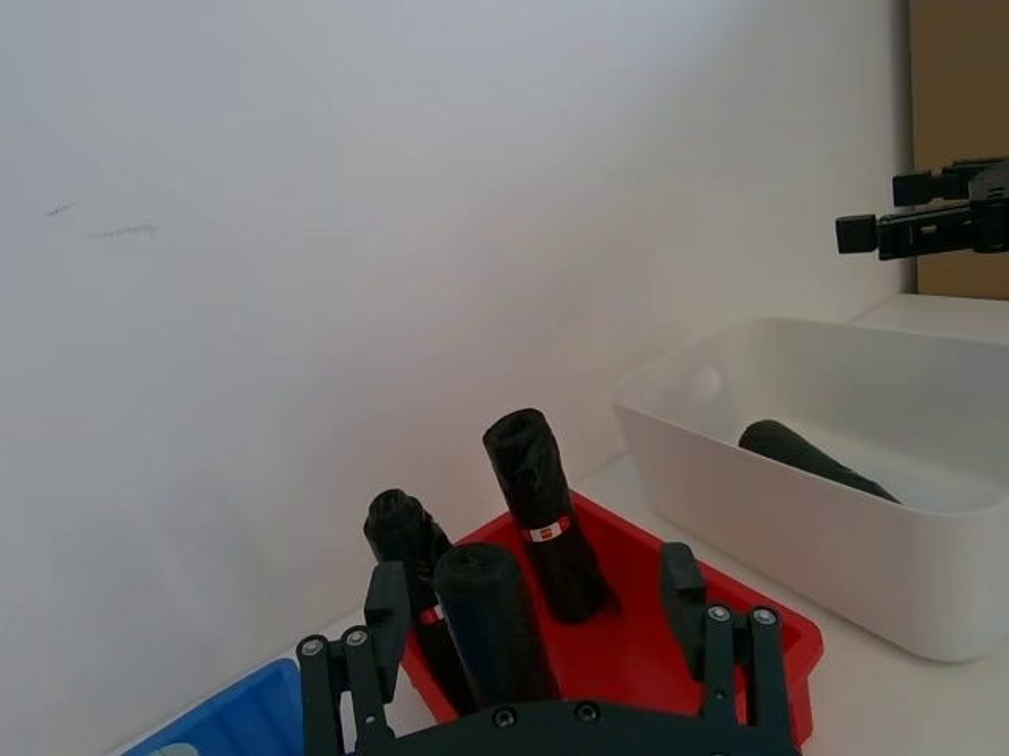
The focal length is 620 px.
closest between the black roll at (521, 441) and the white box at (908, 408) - the black roll
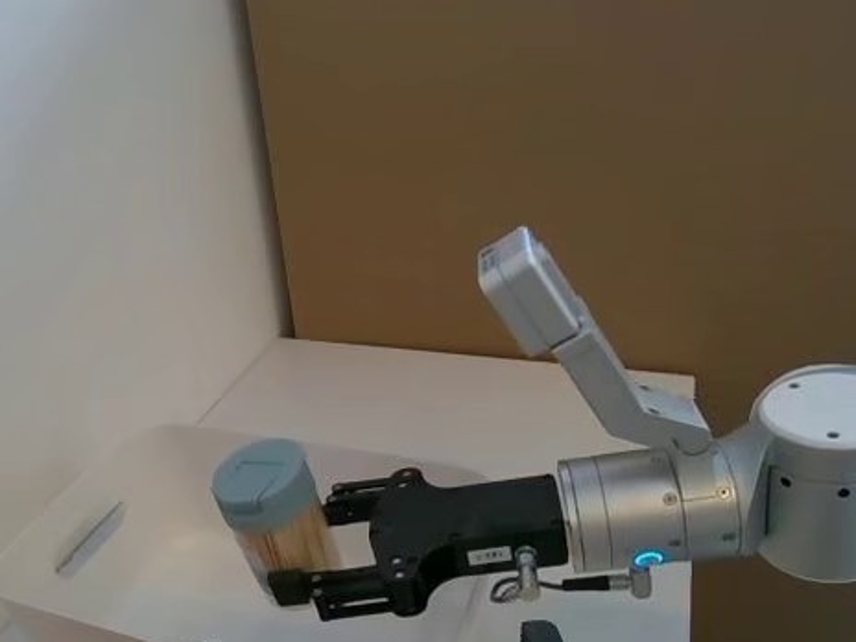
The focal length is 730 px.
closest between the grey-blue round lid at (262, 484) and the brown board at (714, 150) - the grey-blue round lid
